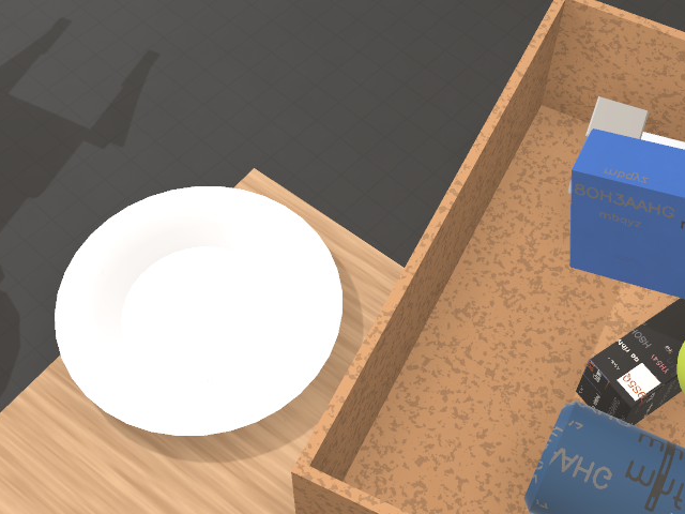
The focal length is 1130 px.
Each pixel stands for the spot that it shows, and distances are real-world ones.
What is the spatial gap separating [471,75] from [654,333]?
285 millimetres

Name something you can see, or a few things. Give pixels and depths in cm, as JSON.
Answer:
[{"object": "plate", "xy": [198, 311], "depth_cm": 78.6}]

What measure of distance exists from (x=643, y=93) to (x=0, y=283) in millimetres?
483

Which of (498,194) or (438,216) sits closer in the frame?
(438,216)

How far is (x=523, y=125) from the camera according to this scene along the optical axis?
2.758 ft

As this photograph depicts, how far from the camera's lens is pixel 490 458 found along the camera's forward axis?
72.9 centimetres

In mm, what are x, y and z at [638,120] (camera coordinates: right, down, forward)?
(196, -90, 741)

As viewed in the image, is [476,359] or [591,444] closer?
[591,444]

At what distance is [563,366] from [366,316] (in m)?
0.140

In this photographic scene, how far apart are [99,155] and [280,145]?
0.138 meters

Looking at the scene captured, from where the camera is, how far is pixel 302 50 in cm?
91.9

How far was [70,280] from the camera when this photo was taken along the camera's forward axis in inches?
30.76

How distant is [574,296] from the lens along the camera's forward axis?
2.601 ft

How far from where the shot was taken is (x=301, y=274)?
79.2 cm

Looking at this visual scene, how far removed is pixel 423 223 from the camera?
0.830 m

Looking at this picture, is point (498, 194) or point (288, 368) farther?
point (498, 194)

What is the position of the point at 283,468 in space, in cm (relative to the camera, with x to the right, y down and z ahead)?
(-3.8, 13.6, 72.9)

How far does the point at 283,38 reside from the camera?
92.6 centimetres
